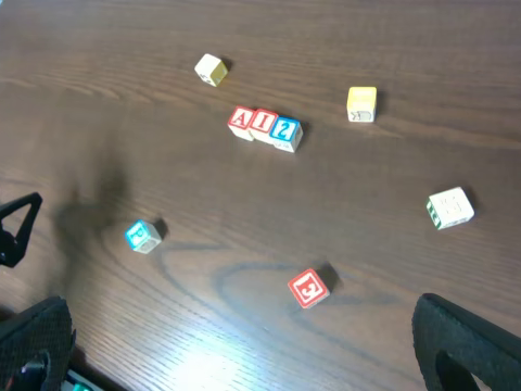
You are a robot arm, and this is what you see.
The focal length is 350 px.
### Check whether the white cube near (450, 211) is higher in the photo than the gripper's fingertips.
Yes.

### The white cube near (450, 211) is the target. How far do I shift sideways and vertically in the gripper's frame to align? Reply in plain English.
Aligning the claw with the white cube near (450, 211) in the tool frame takes 206 mm to the right and 85 mm down.

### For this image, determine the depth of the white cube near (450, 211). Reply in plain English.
The white cube near (450, 211) is at a depth of 339 mm.

